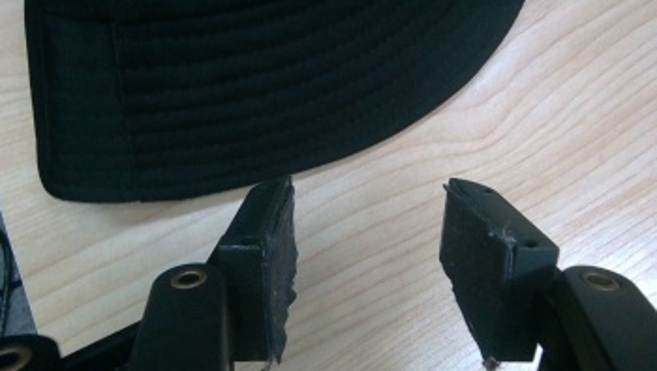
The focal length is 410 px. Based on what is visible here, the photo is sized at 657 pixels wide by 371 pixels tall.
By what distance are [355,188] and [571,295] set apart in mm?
112

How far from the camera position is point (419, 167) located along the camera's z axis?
17.5 centimetres

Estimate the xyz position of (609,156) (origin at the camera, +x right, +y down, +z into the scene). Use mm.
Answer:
(122, -13, 176)

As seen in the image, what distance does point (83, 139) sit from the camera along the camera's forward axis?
0.148m

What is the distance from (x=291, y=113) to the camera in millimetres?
166

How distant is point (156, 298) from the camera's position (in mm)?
66

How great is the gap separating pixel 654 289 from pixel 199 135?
0.191 metres

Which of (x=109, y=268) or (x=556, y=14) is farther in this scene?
(x=556, y=14)

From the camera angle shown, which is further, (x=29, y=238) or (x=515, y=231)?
(x=29, y=238)

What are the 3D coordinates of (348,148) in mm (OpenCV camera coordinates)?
(8, -15, 173)

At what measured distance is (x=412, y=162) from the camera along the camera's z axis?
0.176 m

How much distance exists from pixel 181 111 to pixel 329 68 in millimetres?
61

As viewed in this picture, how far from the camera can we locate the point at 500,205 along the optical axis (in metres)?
0.090

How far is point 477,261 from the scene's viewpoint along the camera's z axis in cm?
8.5

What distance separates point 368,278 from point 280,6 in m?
0.115

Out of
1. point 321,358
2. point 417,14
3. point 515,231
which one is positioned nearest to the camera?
point 515,231

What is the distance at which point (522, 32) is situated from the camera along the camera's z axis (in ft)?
0.629

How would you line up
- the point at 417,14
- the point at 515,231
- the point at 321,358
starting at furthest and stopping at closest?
the point at 417,14, the point at 321,358, the point at 515,231

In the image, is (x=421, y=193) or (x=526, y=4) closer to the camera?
(x=421, y=193)

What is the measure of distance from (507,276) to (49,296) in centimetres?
17.0

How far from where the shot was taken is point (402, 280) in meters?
0.162

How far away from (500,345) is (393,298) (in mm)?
84

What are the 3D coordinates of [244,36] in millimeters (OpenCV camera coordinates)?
(-33, -58, 161)
